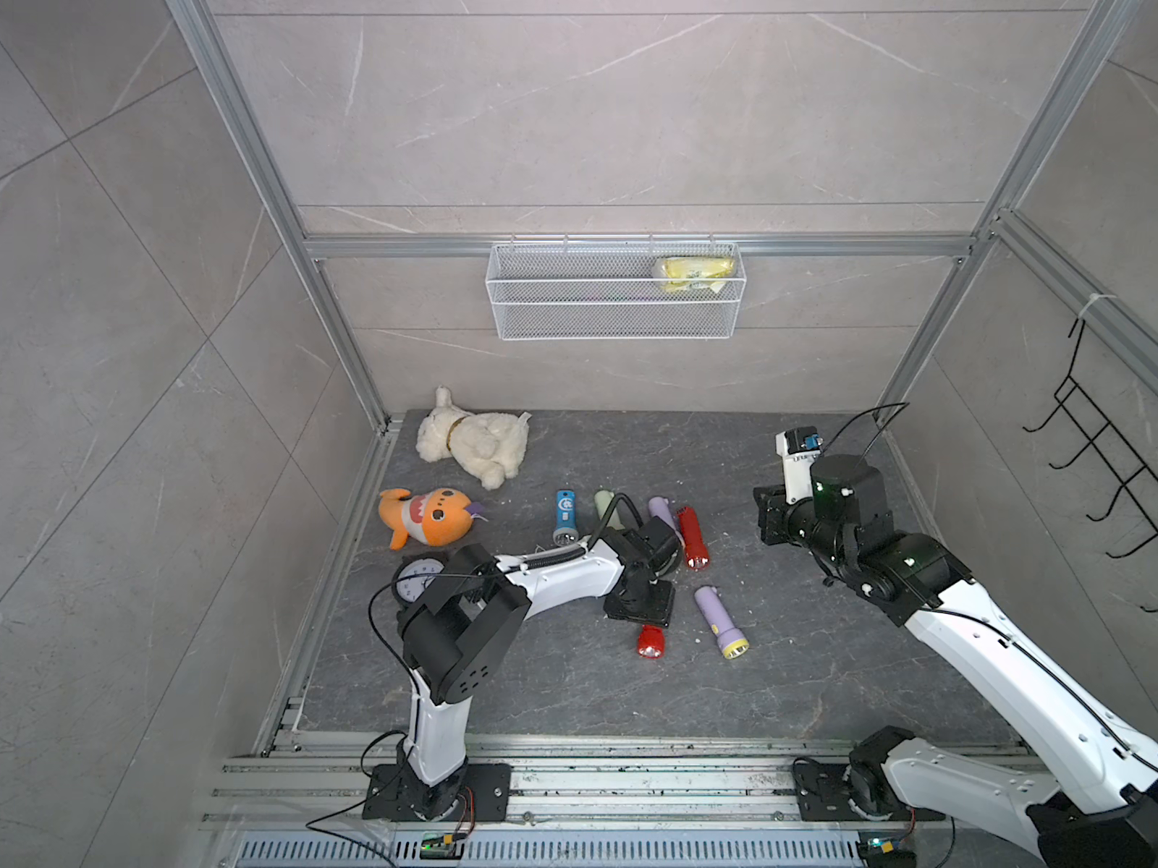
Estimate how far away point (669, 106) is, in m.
0.784
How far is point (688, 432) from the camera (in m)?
1.210
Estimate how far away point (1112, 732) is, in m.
0.405
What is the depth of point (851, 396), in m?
1.237
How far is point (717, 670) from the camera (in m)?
0.868
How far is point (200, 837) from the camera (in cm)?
72.5
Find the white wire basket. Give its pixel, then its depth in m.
(652, 290), 0.918 m
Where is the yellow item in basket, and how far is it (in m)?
(688, 272), 0.861 m
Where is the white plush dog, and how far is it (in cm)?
(492, 446), 104.4 cm
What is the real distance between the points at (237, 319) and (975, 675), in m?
1.026
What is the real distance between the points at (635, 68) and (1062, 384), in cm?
77.7
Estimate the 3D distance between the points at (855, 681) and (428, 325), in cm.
101.6
